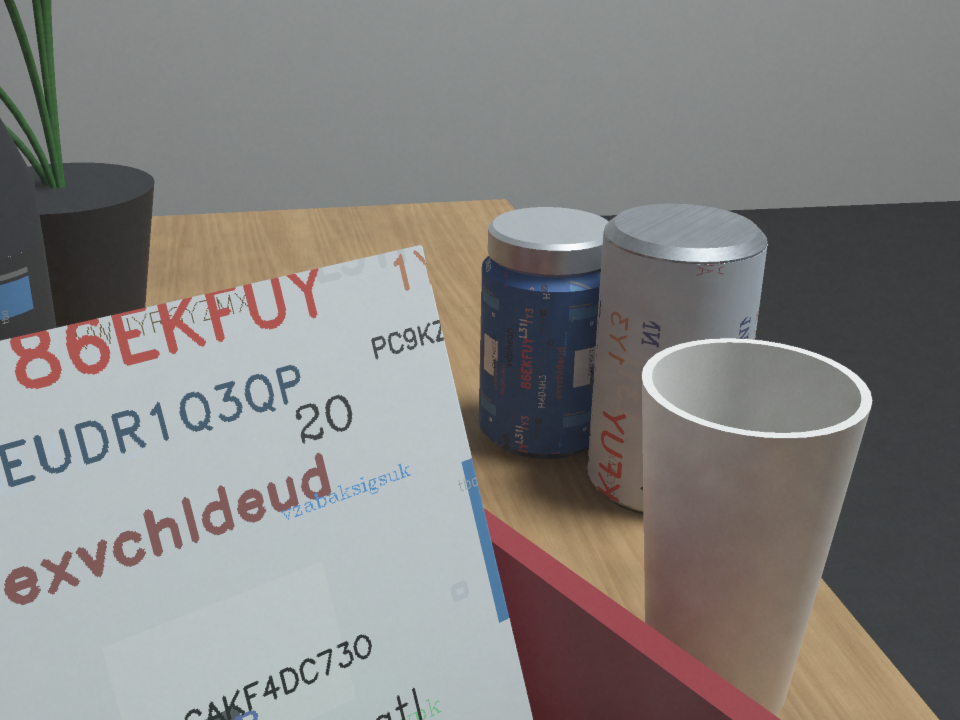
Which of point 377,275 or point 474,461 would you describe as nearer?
point 377,275

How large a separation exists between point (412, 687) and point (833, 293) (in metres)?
2.59

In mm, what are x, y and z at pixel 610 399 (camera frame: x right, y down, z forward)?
(55, 17, 479)

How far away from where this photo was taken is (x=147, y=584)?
246 mm

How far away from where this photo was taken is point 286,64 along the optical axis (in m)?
2.89

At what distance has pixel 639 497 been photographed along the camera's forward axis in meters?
0.48

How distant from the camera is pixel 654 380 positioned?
359 mm

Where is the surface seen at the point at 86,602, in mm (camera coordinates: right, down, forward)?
(-82, 51, 239)

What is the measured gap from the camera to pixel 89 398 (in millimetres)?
241

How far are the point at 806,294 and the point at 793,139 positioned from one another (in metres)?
0.72

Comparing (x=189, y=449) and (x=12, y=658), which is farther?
(x=189, y=449)

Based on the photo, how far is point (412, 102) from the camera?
2.99 meters

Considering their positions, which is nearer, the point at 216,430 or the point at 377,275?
the point at 216,430

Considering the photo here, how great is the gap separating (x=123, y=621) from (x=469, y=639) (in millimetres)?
90

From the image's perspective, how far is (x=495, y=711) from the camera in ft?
0.97

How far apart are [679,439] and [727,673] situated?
0.09 meters

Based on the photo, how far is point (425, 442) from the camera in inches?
11.31
